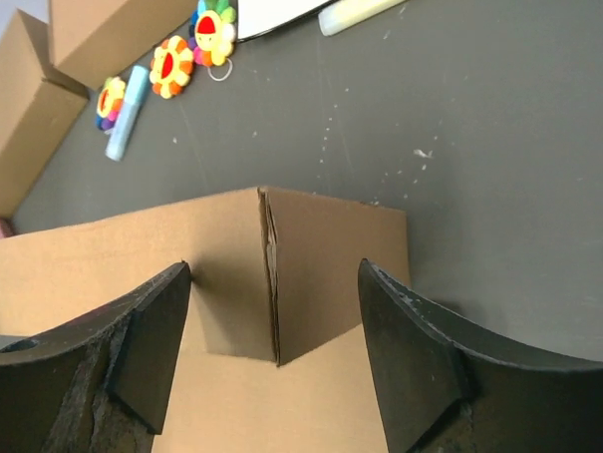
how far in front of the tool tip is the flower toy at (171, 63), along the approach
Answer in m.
0.326 m
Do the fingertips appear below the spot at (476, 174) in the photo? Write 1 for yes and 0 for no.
1
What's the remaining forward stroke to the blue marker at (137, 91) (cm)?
33.5 cm
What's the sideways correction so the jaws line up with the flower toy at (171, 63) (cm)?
11.9 cm to the left
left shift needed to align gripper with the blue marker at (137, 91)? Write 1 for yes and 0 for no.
1
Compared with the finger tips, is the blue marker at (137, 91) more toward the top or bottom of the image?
top
